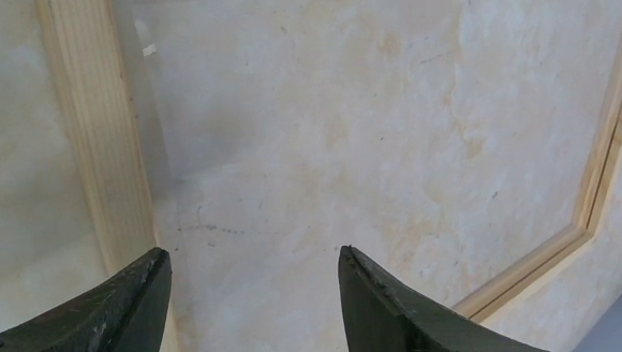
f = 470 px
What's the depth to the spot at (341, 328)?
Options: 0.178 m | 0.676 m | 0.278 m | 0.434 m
0.278 m
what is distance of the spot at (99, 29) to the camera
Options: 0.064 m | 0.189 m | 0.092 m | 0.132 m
0.132 m
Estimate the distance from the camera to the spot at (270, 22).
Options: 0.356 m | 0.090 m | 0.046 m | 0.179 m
0.179 m
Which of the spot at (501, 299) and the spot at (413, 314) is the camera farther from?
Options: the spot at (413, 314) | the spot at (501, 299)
the spot at (501, 299)
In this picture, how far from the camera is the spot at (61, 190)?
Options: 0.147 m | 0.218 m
0.147 m
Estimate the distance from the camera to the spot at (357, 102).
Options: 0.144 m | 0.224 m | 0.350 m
0.224 m
